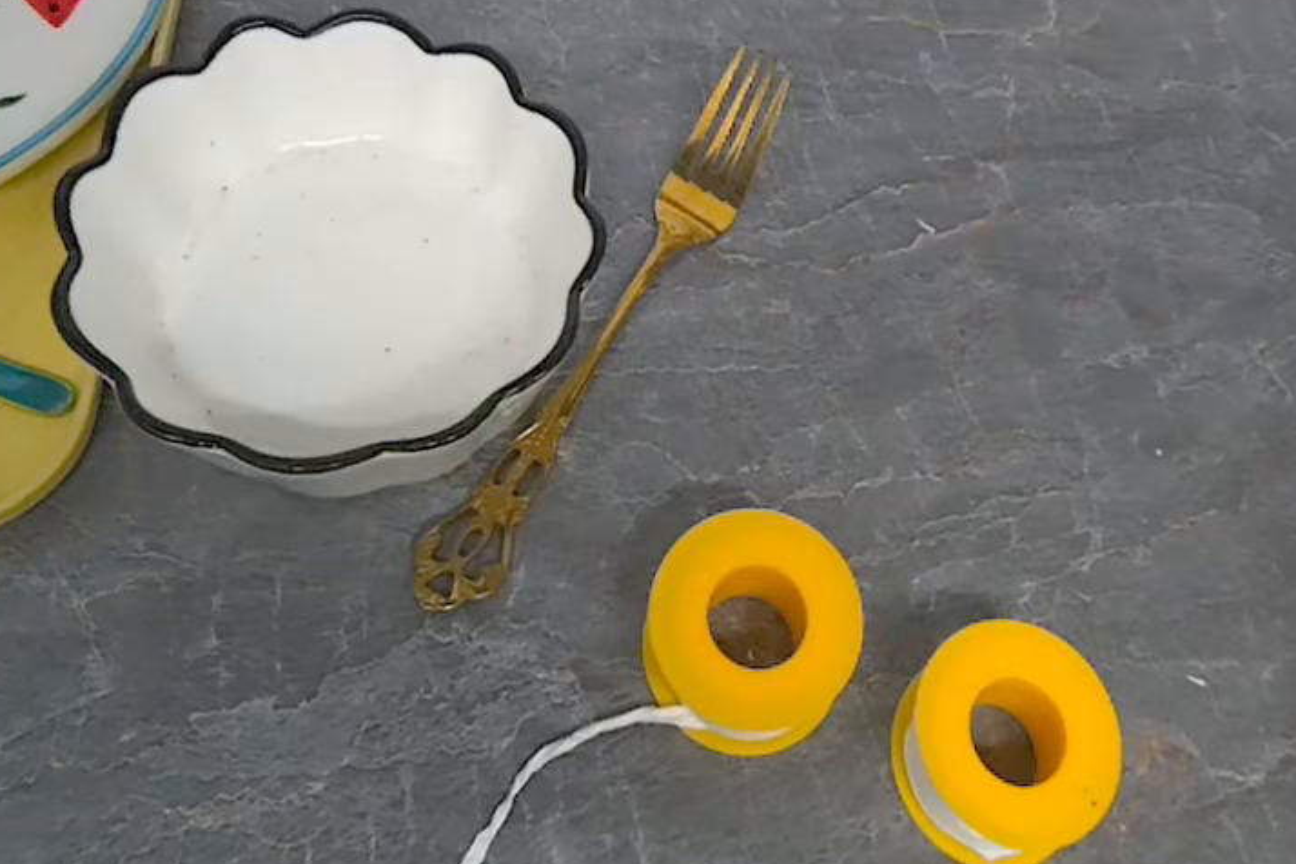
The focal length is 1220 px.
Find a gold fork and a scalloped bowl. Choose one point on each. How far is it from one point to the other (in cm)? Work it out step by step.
Gold fork: pixel (463, 552), depth ~ 34.0 cm
Scalloped bowl: pixel (331, 227), depth ~ 37.2 cm
Offset in the image plane ~ 10.1 cm
Depth offset = 37.2 - 34.0 = 3.2 cm
Distance = sqrt(offset in the image plane**2 + depth offset**2) = sqrt(10.1**2 + 3.2**2) = 10.6 cm
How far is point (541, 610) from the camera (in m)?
0.340
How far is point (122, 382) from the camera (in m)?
0.304
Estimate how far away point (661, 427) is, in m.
0.373
